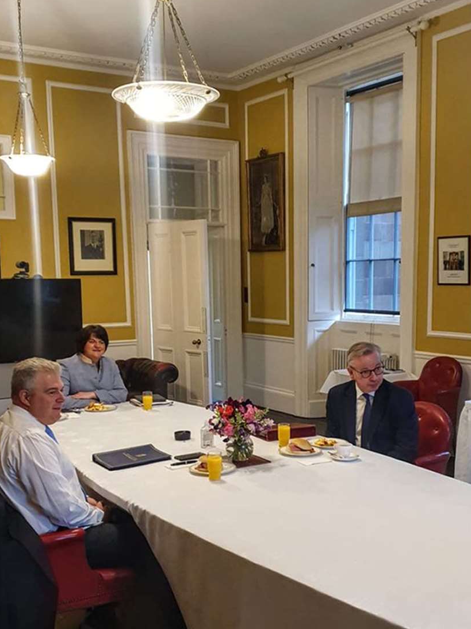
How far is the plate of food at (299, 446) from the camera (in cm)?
257.4
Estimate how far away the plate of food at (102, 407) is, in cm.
365.2
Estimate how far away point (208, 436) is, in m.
2.723
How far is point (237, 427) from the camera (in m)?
2.416
